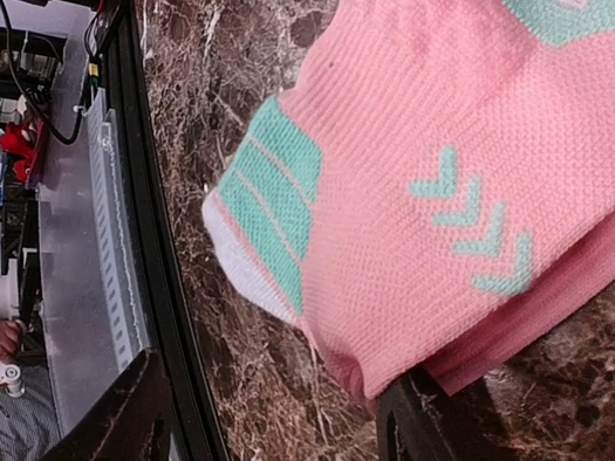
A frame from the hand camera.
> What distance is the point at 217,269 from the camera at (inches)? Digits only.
7.0
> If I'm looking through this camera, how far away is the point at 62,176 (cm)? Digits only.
44.6
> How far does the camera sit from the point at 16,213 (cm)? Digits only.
258.6
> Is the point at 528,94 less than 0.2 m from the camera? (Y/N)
Y
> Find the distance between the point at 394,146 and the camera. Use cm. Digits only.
8.8
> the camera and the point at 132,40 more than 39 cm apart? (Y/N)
N
